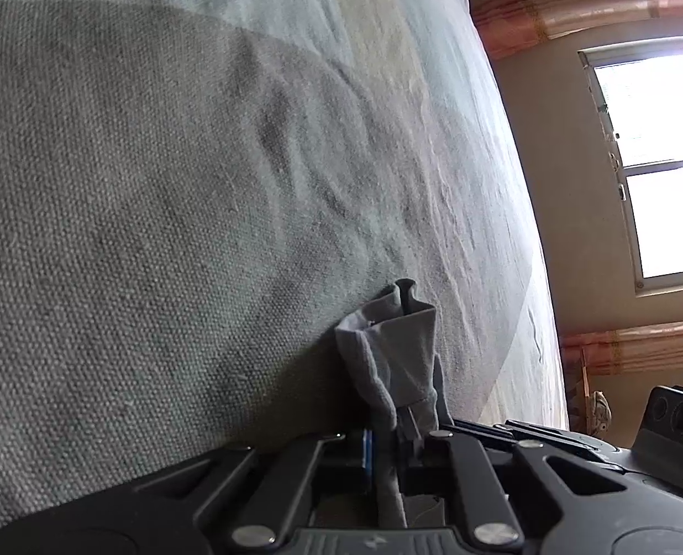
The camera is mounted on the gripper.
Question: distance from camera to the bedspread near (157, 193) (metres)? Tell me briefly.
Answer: The bedspread near (157, 193) is at a depth of 0.080 m.

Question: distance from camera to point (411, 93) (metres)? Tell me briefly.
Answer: Point (411, 93) is at a depth of 0.237 m.

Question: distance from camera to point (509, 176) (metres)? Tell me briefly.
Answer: Point (509, 176) is at a depth of 0.574 m.

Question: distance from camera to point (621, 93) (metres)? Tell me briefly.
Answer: Point (621, 93) is at a depth of 1.767 m.

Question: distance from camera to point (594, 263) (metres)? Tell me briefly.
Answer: Point (594, 263) is at a depth of 1.969 m.

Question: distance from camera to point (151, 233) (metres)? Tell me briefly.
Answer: Point (151, 233) is at a depth of 0.077 m.

